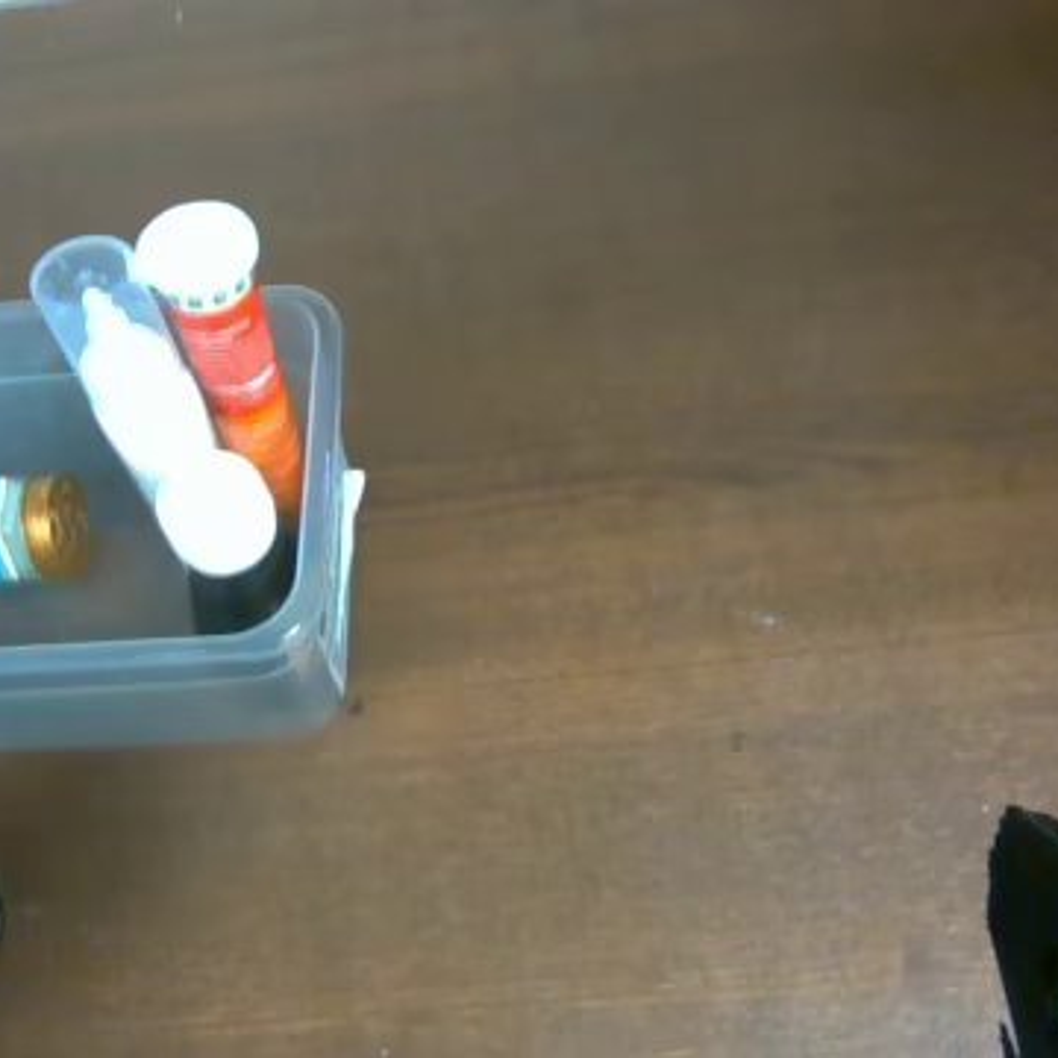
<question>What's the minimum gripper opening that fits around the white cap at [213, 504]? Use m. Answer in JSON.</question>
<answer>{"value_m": 0.030}</answer>
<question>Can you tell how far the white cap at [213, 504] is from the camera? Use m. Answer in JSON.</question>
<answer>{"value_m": 0.259}</answer>
